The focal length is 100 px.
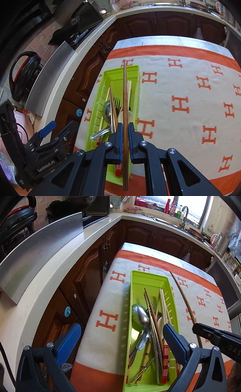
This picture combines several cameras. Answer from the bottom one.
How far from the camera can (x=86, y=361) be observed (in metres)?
0.161

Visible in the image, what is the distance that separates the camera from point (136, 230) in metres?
0.756

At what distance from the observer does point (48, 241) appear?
0.560 ft

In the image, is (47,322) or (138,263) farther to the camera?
(138,263)

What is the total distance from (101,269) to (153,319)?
497 mm

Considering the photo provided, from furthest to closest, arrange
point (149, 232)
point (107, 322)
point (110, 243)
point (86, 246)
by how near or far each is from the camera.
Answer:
point (149, 232)
point (110, 243)
point (86, 246)
point (107, 322)

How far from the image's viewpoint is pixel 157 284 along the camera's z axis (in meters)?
0.297

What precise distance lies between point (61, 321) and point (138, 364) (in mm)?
261

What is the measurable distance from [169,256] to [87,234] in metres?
0.427

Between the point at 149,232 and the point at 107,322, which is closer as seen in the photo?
the point at 107,322

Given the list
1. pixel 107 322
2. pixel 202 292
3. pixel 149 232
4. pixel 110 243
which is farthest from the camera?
pixel 149 232

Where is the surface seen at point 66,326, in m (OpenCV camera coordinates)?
(-0.197, 0.117, 0.301)

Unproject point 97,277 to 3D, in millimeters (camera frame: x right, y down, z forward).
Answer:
(-135, -96, 559)

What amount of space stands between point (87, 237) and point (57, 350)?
1.087ft

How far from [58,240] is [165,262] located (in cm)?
43.8

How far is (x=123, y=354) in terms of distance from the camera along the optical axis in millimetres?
181

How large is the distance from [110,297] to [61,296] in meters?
0.143

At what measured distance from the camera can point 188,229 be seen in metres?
0.814

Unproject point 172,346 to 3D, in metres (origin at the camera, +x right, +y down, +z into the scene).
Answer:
(0.052, 0.052, 0.076)

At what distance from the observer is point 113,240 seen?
2.254ft

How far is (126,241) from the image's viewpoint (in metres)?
0.870

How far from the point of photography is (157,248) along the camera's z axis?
0.852 meters

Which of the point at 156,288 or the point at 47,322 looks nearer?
the point at 47,322
